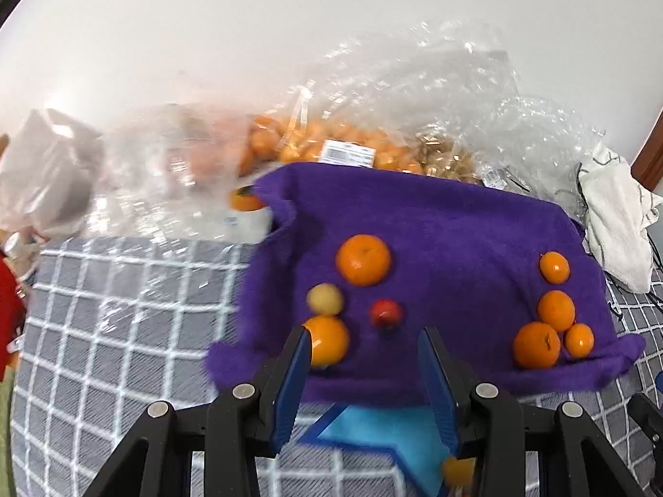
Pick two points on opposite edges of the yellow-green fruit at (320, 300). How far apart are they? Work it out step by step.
Physical span: about 2.7 cm
Opposite edges: (306, 300), (344, 300)
Span in the image = 344 - 306 = 38 px
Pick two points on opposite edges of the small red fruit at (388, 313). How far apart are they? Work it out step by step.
Physical span: about 2.4 cm
Opposite edges: (369, 313), (403, 313)
Span in the image = 403 - 369 = 34 px
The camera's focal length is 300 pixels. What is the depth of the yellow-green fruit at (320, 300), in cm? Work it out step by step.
Depth = focal length * physical span / span in the image = 300 * 2.7 / 38 = 21.3 cm
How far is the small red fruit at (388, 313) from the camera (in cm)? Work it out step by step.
Depth = focal length * physical span / span in the image = 300 * 2.4 / 34 = 21.2 cm
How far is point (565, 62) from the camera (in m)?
0.30
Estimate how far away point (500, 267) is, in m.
0.28
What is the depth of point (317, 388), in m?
0.16
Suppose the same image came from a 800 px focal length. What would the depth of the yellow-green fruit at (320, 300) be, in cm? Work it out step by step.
Depth = focal length * physical span / span in the image = 800 * 2.7 / 38 = 56.8 cm
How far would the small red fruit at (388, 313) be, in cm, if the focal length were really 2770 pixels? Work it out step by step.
Depth = focal length * physical span / span in the image = 2770 * 2.4 / 34 = 195.5 cm
